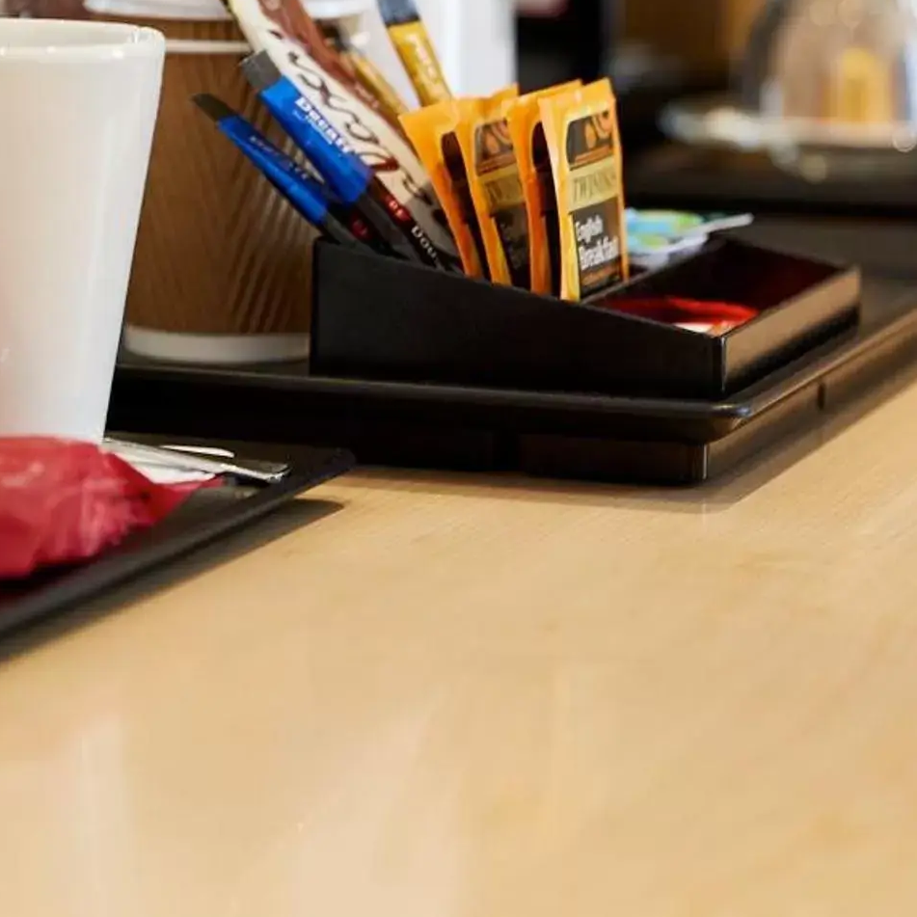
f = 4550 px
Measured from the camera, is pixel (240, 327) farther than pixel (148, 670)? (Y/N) Y.
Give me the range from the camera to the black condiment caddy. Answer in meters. 1.12 m.
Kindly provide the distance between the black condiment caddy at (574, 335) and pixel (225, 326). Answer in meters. 0.10 m.
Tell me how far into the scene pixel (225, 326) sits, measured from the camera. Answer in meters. 1.17 m.
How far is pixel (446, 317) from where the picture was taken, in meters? 1.13 m.
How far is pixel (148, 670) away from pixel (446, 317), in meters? 0.21 m.
